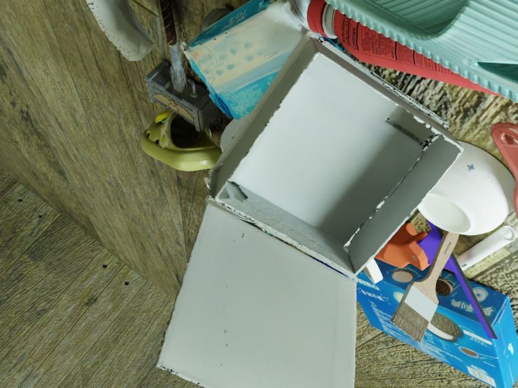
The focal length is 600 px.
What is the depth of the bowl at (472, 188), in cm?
58.7
